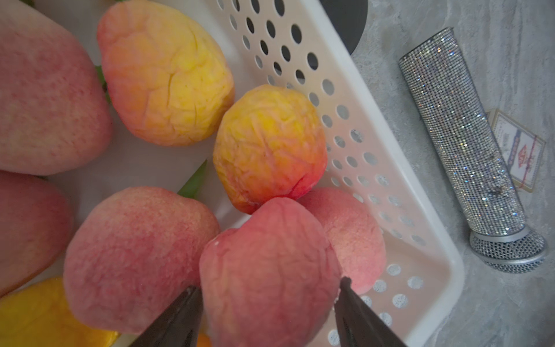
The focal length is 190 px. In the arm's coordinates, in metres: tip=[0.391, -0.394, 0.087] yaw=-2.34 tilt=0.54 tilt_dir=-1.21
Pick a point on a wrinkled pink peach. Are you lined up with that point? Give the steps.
Wrinkled pink peach: pixel (270, 269)
Going straight down, the gripper lands at: (271, 289)
Gap right in the image ≈ -0.006 m
Gap up in the image ≈ 0.019 m
Image right, in the arm's axes = (cos(yaw), sin(yaw)) = (cos(-2.34), sin(-2.34)) = (-0.696, -0.718)
Image up, in the arm's axes = (-sin(yaw), cos(yaw)) = (0.718, -0.696)
Move = gap right × image right + gap up × image up = -0.006 × (-0.696, -0.718) + 0.019 × (0.718, -0.696) = (0.018, -0.009) m
New position = tip + move = (0.391, -0.394) + (0.018, -0.009) = (0.409, -0.403) m
Length of the move = √(0.018² + (-0.009)²) = 0.02012 m
Lined up (within 0.02 m)? 0.02012 ≥ 0.02, so no
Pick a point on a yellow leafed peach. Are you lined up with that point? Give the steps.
Yellow leafed peach: pixel (168, 76)
Going straight down, the gripper lands at: (271, 289)
Gap right in the image ≈ -0.047 m
Gap up in the image ≈ 0.095 m
Image right, in the arm's axes = (cos(yaw), sin(yaw)) = (cos(-2.34), sin(-2.34)) = (-0.696, -0.718)
Image up, in the arm's axes = (-sin(yaw), cos(yaw)) = (0.718, -0.696)
Move = gap right × image right + gap up × image up = -0.047 × (-0.696, -0.718) + 0.095 × (0.718, -0.696) = (0.101, -0.032) m
New position = tip + move = (0.391, -0.394) + (0.101, -0.032) = (0.492, -0.426) m
Length of the move = √(0.101² + (-0.032)²) = 0.106 m
Lined up (within 0.02 m)? 0.106 ≥ 0.02, so no
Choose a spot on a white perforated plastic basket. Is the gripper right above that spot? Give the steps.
White perforated plastic basket: pixel (413, 297)
Going straight down, the gripper lands at: (271, 289)
Gap right in the image ≈ 0.090 m
Gap up in the image ≈ -0.016 m
Image right, in the arm's axes = (cos(yaw), sin(yaw)) = (cos(-2.34), sin(-2.34)) = (-0.696, -0.718)
Image up, in the arm's axes = (-sin(yaw), cos(yaw)) = (0.718, -0.696)
Move = gap right × image right + gap up × image up = 0.090 × (-0.696, -0.718) + (-0.016) × (0.718, -0.696) = (-0.074, -0.053) m
New position = tip + move = (0.391, -0.394) + (-0.074, -0.053) = (0.317, -0.447) m
Length of the move = √((-0.074)² + (-0.053)²) = 0.091 m
Lined up (within 0.02 m)? 0.091 ≥ 0.02, so no
